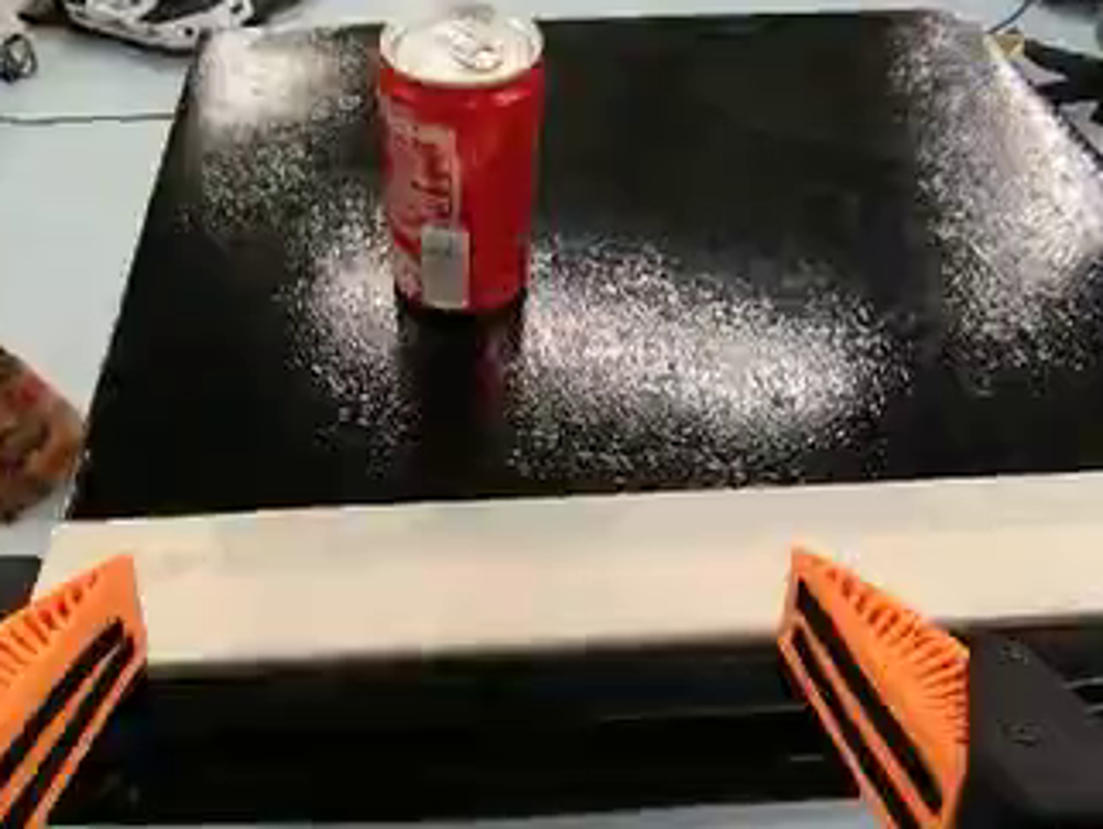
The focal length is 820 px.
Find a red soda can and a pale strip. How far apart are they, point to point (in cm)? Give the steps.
Red soda can: pixel (464, 155), depth ≈ 27.7 cm
Pale strip: pixel (697, 566), depth ≈ 26.0 cm
Difference across the image ≈ 15.4 cm
Depth difference = 27.7 - 26.0 = 1.7 cm
Distance = sqrt(difference across the image^2 + depth difference^2) = sqrt(15.4^2 + 1.7^2) = 15.5 cm
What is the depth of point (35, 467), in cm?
115.3
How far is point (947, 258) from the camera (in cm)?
35.7
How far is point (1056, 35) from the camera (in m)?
2.068
